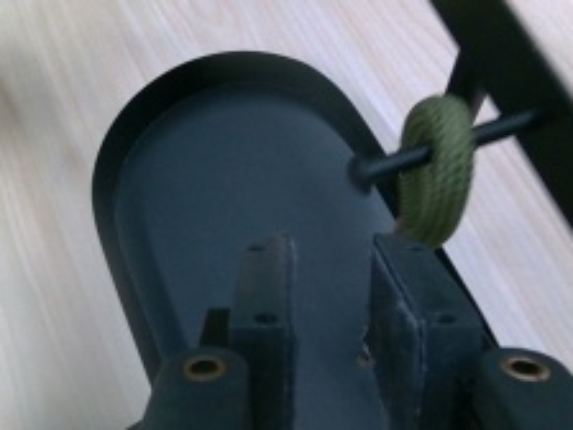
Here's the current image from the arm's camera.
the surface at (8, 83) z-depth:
36.3 cm
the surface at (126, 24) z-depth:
37.5 cm
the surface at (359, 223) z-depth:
30.8 cm
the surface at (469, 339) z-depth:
7.4 cm
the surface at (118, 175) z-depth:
32.7 cm
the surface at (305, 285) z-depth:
29.7 cm
